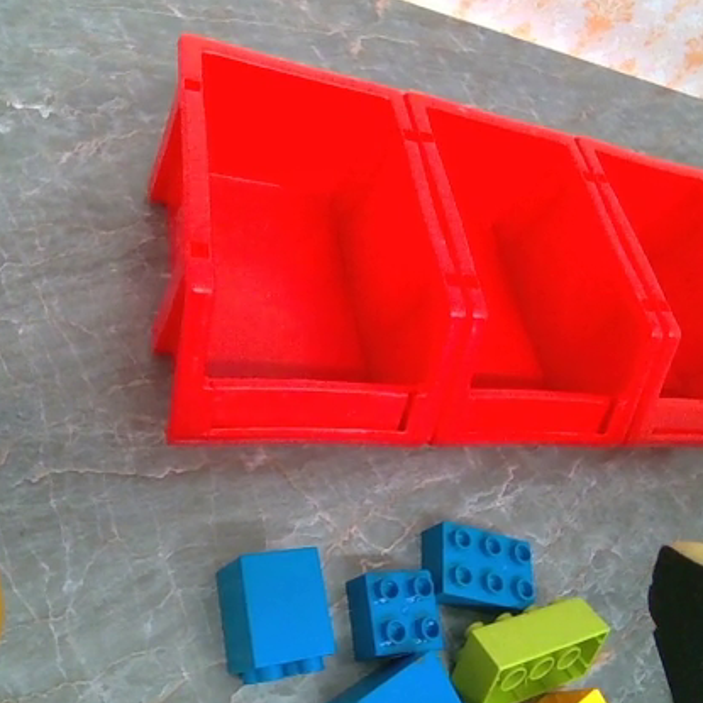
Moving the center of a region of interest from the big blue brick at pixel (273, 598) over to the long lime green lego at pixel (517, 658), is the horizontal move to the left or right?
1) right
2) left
1
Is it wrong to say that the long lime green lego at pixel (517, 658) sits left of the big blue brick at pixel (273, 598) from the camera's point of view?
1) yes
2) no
1
